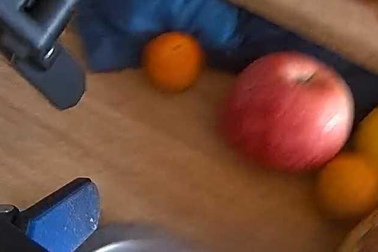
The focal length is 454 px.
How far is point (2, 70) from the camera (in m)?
0.241
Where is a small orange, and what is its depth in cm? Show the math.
Location: (174, 60)
Endpoints: (145, 75), (201, 48)
Span in pixels = √((201 - 145)² + (75 - 48)²) = 62 px
Actual span ≈ 3.7 cm
Depth = focal length · actual span / span in pixels = 454 · 3.7 / 62 = 27.1 cm
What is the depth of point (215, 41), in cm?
27.4
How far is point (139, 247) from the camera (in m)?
0.180
